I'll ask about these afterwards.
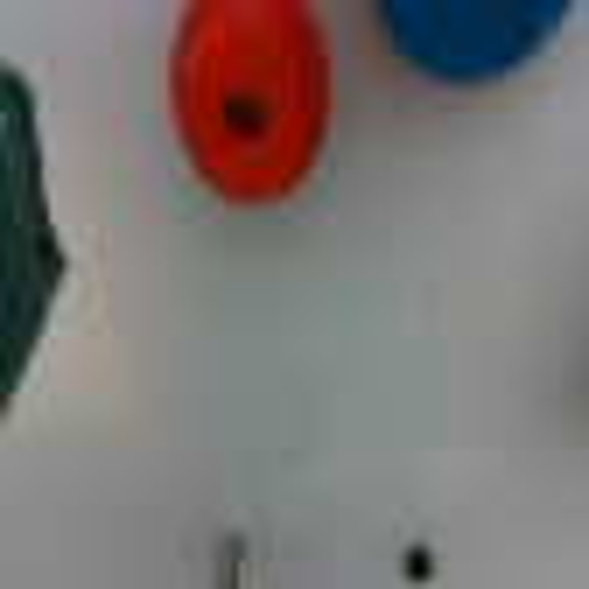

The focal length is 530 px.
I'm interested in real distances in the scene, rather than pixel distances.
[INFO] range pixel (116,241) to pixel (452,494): 0.269 m.
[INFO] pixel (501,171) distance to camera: 0.260 m.
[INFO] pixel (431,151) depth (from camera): 0.259 m.
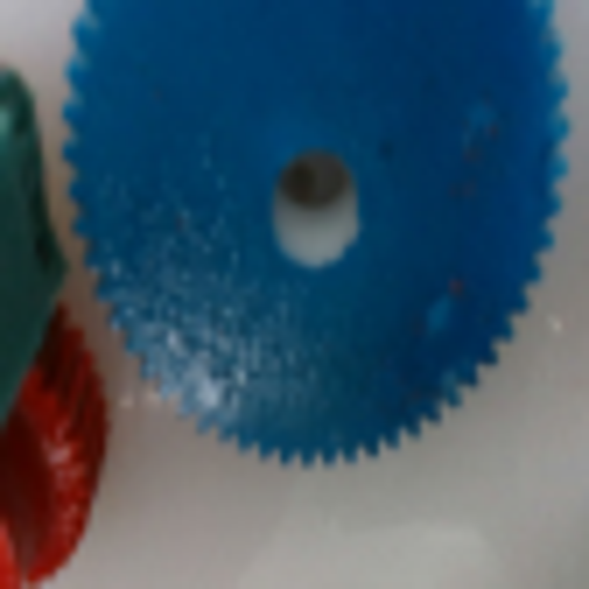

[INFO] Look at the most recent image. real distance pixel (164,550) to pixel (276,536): 0.085 m.
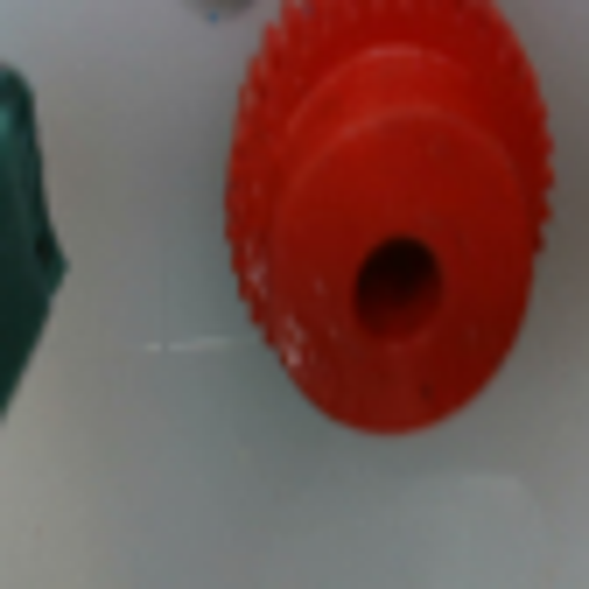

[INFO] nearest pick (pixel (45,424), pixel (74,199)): Pixel (74,199).
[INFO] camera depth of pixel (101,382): 0.389 m.
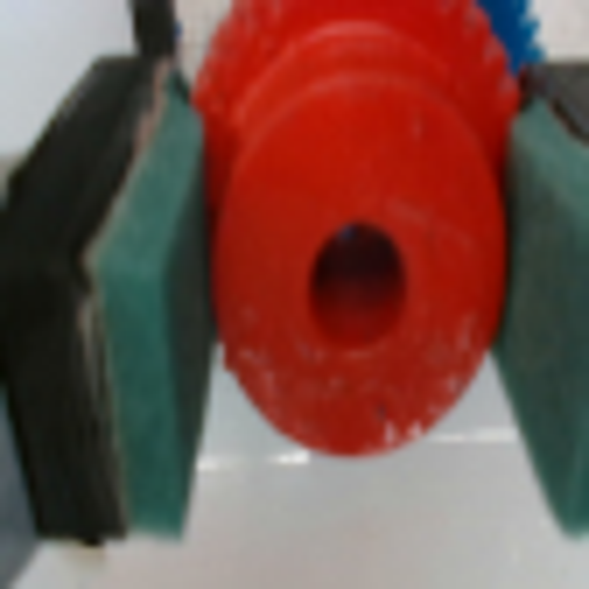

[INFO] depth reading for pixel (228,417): 0.385 m.
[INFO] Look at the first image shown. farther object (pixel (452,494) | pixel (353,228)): Pixel (452,494).
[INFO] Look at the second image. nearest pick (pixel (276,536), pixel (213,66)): Pixel (213,66).
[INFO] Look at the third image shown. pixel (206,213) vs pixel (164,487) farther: Pixel (164,487).
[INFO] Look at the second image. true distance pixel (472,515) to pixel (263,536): 0.146 m.
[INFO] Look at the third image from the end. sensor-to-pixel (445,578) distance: 0.351 m.
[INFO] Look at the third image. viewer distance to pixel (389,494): 0.396 m.
